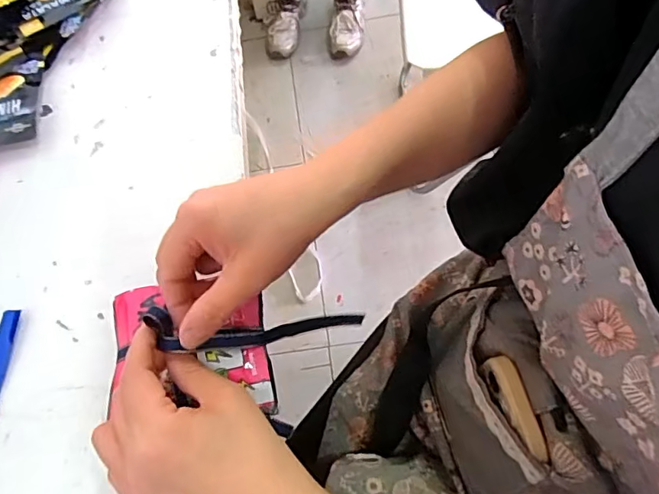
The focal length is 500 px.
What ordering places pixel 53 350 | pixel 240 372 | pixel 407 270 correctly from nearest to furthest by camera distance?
pixel 240 372, pixel 53 350, pixel 407 270

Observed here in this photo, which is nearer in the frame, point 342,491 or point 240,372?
point 240,372

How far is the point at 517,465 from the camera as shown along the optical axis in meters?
0.360

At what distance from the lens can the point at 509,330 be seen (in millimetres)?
396

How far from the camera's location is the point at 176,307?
0.949 ft

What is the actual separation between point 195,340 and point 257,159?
1.057 meters

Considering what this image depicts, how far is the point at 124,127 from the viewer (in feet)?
1.382

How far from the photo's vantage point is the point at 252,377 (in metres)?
0.304

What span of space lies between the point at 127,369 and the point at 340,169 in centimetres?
15.9

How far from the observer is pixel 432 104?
1.088 ft

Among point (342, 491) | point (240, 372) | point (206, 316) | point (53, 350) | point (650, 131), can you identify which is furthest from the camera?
point (342, 491)

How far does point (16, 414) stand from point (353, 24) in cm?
130.5

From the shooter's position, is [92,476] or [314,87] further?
[314,87]

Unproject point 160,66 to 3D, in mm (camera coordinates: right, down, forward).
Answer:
(-156, -166, 442)

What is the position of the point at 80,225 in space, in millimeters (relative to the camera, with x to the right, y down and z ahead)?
(-197, -18, 387)

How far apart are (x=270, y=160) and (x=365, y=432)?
0.902 meters

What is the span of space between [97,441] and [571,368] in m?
0.271

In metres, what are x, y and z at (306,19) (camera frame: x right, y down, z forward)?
(-0.070, -0.677, 1.438)

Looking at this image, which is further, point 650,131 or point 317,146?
point 317,146

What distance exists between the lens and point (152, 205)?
38.9 centimetres

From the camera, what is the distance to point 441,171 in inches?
14.03

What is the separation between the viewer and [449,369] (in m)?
0.421

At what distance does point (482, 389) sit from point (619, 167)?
0.653 feet
